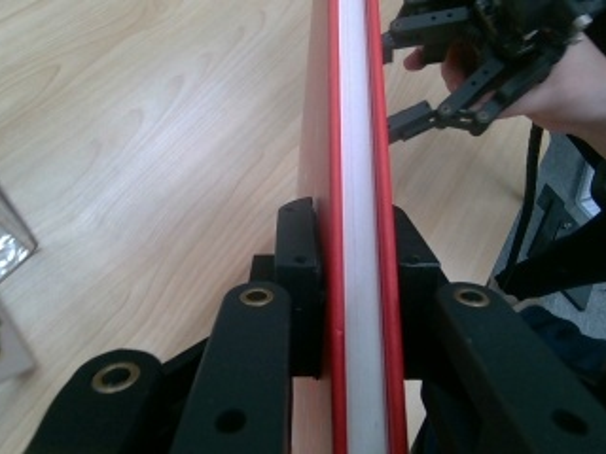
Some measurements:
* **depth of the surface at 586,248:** 43 centimetres
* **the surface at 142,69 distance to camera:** 33 centimetres
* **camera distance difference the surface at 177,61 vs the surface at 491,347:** 29 centimetres
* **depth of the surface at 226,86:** 36 centimetres
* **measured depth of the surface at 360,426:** 7 centimetres
